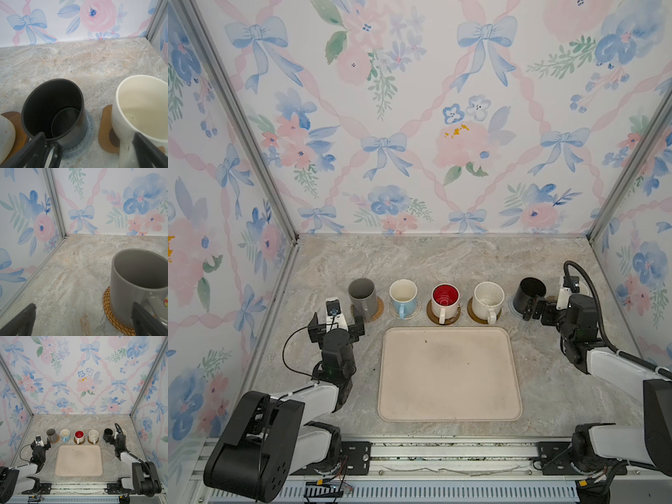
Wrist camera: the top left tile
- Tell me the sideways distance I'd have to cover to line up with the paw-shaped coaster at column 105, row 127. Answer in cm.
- 3.5 centimetres to the right.
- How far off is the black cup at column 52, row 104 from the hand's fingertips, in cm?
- 10.4 centimetres.
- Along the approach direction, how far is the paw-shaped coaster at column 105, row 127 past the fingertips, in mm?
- 74 millimetres.
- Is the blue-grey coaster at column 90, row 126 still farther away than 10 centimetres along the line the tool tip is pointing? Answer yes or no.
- No.
